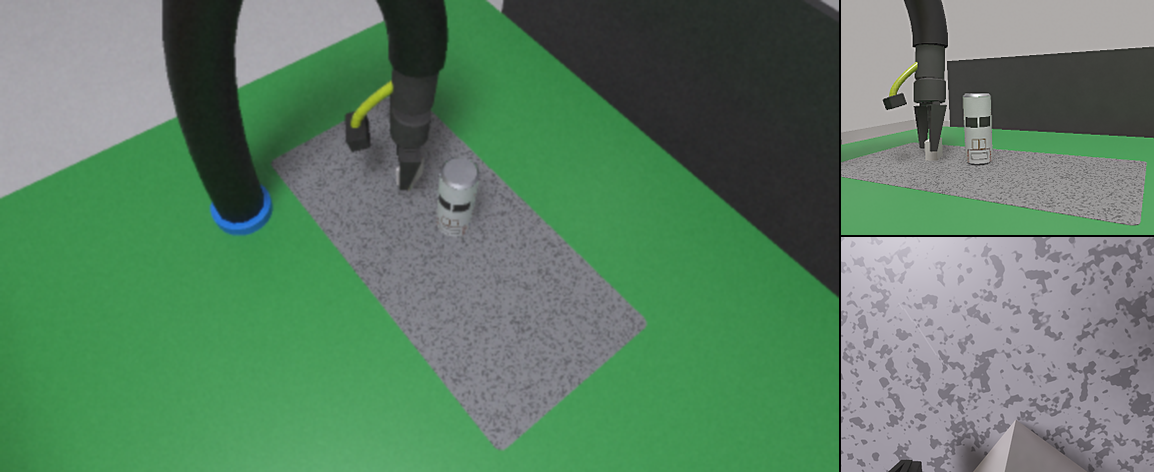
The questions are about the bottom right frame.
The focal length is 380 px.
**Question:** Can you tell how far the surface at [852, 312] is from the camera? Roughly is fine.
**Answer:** Approximately 5 inches

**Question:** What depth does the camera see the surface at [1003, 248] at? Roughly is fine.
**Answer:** Approximately 4 inches

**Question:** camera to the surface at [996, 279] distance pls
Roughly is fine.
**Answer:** Approximately 4 inches

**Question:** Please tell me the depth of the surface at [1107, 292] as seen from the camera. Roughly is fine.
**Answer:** Approximately 4 inches

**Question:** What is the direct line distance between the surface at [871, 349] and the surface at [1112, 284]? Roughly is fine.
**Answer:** Approximately 3 inches

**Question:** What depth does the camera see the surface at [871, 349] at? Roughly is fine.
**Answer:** Approximately 5 inches

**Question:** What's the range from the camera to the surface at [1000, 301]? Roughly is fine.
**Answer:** Approximately 4 inches

